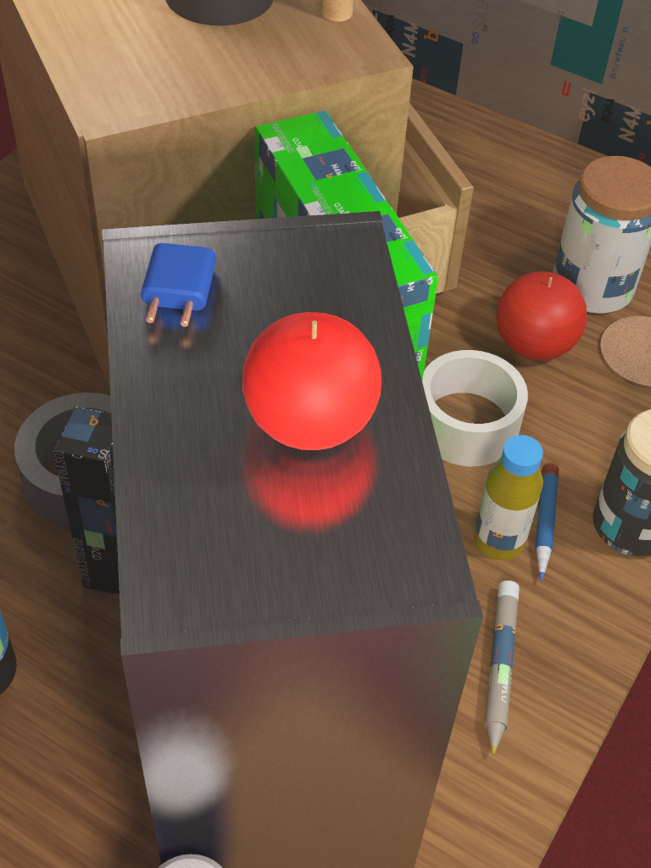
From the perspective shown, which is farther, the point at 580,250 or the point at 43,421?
the point at 580,250

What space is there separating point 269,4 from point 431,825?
640 mm

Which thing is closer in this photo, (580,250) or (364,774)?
(364,774)

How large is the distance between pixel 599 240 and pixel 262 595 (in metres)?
0.666

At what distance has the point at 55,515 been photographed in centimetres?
100.6

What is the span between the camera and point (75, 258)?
42.06 inches

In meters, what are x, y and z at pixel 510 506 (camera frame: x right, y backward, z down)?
(0.144, -0.954, 0.057)

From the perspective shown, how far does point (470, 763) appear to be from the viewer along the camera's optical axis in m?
0.901

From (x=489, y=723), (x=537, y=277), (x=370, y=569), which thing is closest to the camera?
(x=370, y=569)

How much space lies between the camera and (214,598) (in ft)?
1.872

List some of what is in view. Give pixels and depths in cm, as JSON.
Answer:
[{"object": "bottle", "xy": [509, 499], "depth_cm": 94.8}]

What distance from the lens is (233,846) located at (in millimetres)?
754

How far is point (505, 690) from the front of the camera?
92.2 centimetres

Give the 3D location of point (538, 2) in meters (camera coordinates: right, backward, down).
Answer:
(0.221, -1.269, -0.448)

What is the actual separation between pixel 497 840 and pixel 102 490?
1.228 ft

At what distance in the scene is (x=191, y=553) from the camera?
1.922 ft

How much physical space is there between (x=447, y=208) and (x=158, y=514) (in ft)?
1.953

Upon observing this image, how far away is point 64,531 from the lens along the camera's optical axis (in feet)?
3.329
